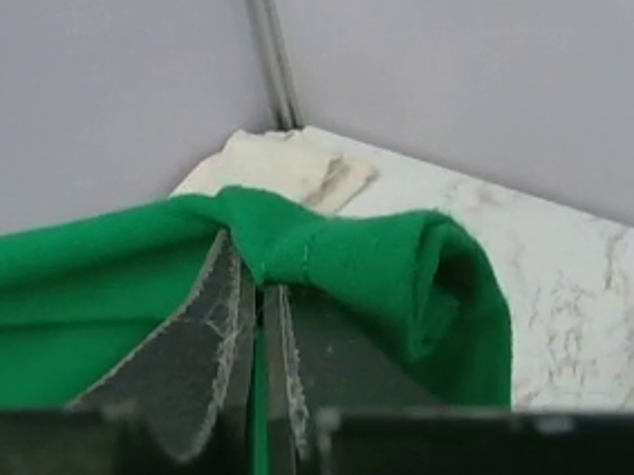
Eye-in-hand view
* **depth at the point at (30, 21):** 957 mm.
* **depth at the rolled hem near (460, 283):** 140 mm.
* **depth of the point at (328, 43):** 1154 mm.
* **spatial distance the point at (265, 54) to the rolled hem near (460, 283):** 1126 mm.
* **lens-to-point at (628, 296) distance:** 908 mm.
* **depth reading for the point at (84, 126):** 1061 mm.
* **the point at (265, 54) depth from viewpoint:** 1230 mm.
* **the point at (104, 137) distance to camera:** 1087 mm.
